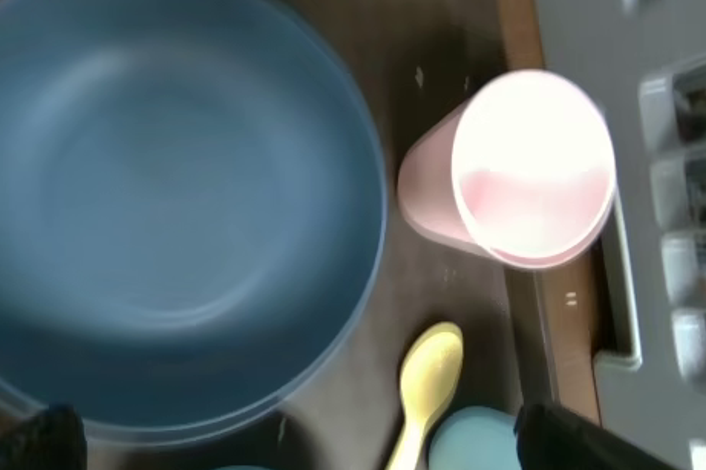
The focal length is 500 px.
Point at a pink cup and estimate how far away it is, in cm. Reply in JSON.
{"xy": [506, 173], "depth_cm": 24.8}
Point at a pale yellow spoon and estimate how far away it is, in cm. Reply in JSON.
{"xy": [435, 357], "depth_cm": 27.5}
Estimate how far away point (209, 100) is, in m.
0.254
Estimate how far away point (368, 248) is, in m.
0.231
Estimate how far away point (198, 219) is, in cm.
25.7
